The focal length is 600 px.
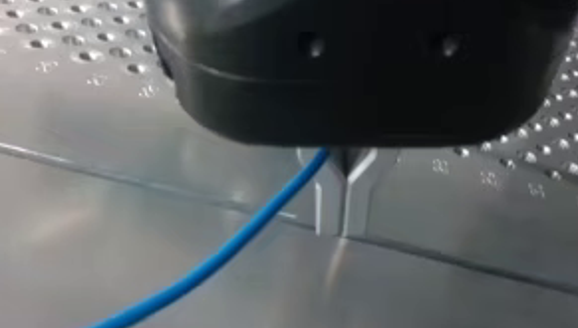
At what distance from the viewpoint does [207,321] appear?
0.512ft

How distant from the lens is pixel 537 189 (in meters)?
0.24

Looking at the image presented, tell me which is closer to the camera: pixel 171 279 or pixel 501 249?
pixel 171 279

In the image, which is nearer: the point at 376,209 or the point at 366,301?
the point at 366,301

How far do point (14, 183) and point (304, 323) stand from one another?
9.6 centimetres

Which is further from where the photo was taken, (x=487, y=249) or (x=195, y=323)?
(x=487, y=249)

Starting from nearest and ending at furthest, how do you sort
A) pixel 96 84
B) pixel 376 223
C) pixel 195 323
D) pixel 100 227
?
pixel 195 323, pixel 100 227, pixel 376 223, pixel 96 84

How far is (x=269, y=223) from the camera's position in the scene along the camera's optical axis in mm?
192

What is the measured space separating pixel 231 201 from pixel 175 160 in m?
0.03

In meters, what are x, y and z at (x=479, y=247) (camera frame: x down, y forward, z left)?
(0.029, 0.205, -0.065)

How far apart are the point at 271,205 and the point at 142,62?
101mm

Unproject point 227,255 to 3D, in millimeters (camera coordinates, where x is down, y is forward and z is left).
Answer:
(26, 173, 18)

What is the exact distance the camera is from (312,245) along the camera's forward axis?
0.19 metres

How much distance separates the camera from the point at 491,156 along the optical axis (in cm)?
25.7

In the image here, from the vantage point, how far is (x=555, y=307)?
189mm

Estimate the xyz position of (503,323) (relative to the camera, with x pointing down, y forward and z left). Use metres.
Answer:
(0.048, 0.178, -0.064)

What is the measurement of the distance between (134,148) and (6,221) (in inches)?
2.03

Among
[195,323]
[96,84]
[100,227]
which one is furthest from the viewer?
[96,84]

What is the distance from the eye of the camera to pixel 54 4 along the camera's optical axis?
0.927 ft

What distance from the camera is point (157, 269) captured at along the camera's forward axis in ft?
0.55

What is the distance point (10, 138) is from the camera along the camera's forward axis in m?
0.20

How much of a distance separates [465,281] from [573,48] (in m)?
0.26

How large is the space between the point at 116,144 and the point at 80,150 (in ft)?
0.04
